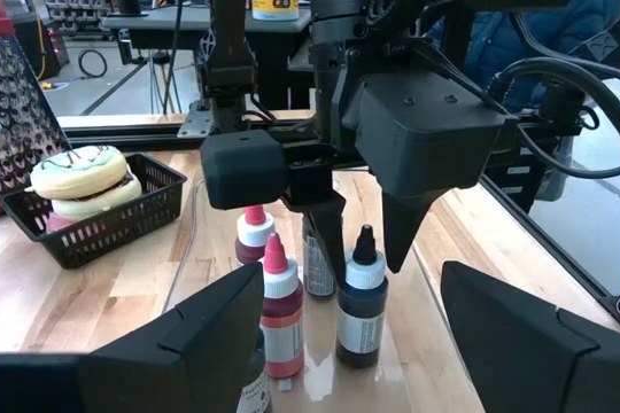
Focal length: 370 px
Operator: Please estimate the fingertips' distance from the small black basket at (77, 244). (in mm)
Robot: 349 millimeters in a straight line.
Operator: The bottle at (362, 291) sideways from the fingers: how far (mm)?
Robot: Roughly 16 millimeters to the right.
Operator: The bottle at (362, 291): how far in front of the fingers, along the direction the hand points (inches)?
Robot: Around 4.4 inches forward.
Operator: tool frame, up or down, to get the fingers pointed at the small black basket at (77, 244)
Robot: Move the gripper down.
